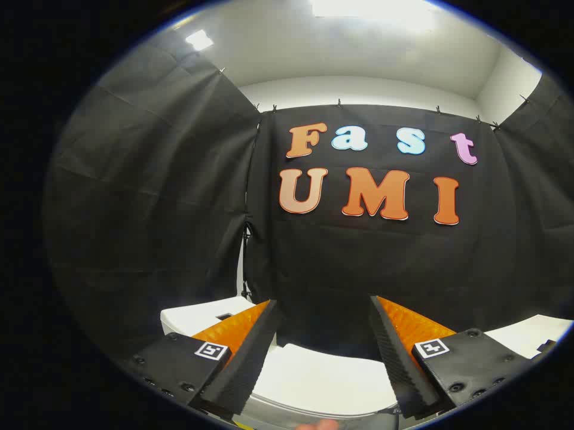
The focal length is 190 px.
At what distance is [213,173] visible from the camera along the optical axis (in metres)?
1.196

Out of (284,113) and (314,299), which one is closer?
(314,299)

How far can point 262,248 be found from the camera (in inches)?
56.82

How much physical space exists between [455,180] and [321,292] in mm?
1220

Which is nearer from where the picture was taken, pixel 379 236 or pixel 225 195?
pixel 379 236

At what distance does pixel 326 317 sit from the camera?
3.673 ft

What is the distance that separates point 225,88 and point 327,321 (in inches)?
79.78

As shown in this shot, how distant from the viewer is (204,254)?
3.895 ft

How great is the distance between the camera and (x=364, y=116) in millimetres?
1187

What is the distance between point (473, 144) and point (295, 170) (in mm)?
1361

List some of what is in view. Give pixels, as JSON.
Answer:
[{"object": "white tank", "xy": [195, 316]}, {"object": "white toilet lid", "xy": [320, 381]}, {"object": "pale ceiling", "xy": [356, 54]}]

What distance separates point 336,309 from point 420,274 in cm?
59.3

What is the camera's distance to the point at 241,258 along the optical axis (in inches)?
58.33

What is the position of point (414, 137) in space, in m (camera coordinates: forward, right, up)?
(0.994, 0.828, 0.628)

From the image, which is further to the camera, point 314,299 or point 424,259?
point 314,299

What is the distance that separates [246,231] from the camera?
4.912 feet

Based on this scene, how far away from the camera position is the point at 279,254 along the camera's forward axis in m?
1.355

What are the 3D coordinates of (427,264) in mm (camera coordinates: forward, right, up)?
(851, 784, -331)
